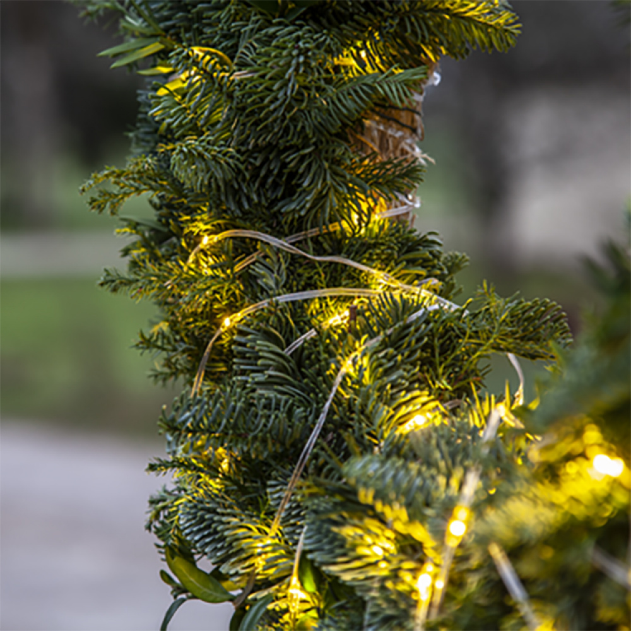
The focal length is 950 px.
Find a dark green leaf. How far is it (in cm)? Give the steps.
Position in the image: (139, 54)
Endpoints: (110, 67), (163, 44)
Apparent span = sqrt((163 - 110)^2 + (67 - 44)^2) = 58 px
Physical span: about 3.2 cm
Depth = focal length * physical span / apparent span = 950 * 3.2 / 58 = 52.4 cm
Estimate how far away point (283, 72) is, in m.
0.442
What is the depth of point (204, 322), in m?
0.505
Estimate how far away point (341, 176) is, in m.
0.466
